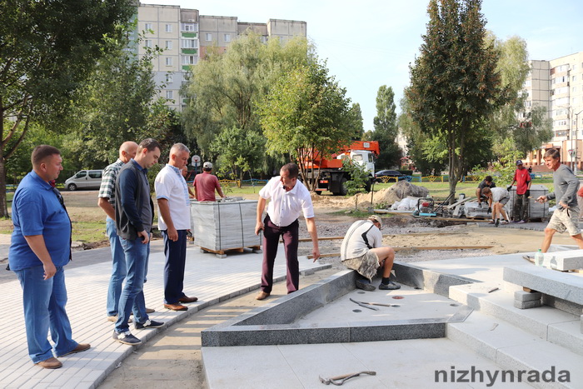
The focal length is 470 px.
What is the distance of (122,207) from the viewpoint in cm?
438

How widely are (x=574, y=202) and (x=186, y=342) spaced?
613cm

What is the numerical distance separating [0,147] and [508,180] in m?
18.2

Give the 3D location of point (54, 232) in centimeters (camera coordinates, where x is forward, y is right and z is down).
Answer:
(377, -190, 31)

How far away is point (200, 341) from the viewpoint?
466 centimetres

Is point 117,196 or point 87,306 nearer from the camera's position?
point 117,196

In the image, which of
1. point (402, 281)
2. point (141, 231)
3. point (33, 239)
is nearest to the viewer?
point (33, 239)

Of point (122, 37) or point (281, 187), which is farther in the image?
point (122, 37)

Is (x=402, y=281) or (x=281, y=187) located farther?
(x=402, y=281)

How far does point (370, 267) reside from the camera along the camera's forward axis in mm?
6449

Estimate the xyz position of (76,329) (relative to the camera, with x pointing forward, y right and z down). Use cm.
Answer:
(474, -217, 136)

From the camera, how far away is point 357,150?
30.0 metres

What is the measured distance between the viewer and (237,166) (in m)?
39.1

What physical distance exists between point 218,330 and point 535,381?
2.60 meters

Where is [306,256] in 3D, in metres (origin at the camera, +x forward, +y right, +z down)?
(9.04, 0.30, 1.20)

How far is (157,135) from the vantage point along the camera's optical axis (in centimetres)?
1581

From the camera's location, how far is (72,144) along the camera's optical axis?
39.0 meters

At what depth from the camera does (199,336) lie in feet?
15.7

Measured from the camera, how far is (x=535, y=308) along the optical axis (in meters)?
4.57

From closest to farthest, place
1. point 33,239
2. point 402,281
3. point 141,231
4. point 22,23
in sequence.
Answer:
point 33,239
point 141,231
point 402,281
point 22,23

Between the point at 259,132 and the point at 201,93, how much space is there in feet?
19.3

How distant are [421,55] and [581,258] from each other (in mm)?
14097

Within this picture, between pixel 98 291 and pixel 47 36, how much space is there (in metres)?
12.3
